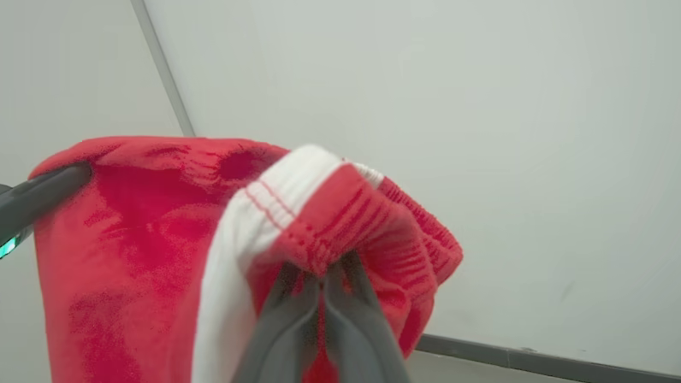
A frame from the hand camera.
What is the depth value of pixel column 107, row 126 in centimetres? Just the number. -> 83.6
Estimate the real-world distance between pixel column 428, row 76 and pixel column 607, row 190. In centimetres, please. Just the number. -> 30.5
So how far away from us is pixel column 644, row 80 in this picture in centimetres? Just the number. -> 56.4
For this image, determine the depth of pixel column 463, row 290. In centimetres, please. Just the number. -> 78.8
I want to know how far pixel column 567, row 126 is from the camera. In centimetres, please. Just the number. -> 62.4
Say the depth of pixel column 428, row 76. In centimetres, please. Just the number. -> 71.0
